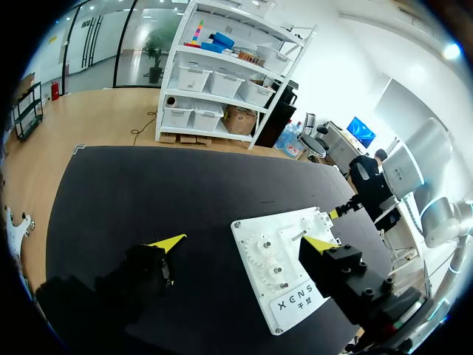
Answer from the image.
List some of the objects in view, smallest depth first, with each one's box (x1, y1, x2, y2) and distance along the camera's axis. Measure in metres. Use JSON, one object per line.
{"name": "white plastic gear board", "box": [231, 207, 340, 335], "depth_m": 0.285}
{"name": "clear plastic storage bin", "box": [177, 62, 213, 92], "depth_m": 0.999}
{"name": "white storage shelf", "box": [166, 78, 268, 113], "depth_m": 1.014}
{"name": "white storage shelf", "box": [177, 45, 284, 81], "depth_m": 1.055}
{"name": "clear plastic storage bin", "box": [209, 68, 245, 98], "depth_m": 1.147}
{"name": "clear plastic storage bin", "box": [163, 97, 194, 127], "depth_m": 1.238}
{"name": "clear plastic storage bin", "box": [239, 79, 275, 106], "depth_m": 1.314}
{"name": "clear plastic storage bin", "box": [194, 101, 224, 131], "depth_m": 1.323}
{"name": "cardboard box", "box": [160, 132, 177, 143], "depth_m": 1.328}
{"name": "black office chair", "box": [298, 113, 327, 160], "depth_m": 1.394}
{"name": "cardboard box", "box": [180, 134, 197, 143], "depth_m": 1.448}
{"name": "cardboard box", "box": [222, 105, 258, 135], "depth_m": 1.529}
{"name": "white storage shelf", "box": [161, 117, 253, 142], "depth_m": 1.576}
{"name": "large water bottle", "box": [284, 121, 303, 158], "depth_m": 1.871}
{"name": "large water bottle", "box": [274, 120, 294, 149], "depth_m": 1.895}
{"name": "blue computer monitor", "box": [347, 117, 376, 148], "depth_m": 2.410}

